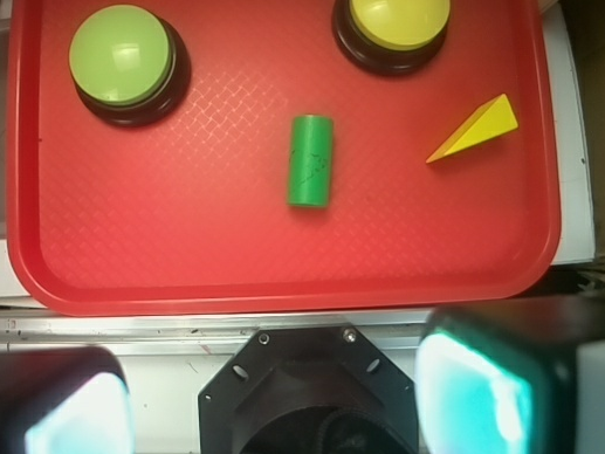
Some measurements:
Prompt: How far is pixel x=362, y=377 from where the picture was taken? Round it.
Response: 26 cm

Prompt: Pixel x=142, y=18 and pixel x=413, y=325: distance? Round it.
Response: 29 cm

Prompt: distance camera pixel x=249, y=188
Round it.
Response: 28 cm

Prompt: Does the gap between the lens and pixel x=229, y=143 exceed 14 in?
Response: No

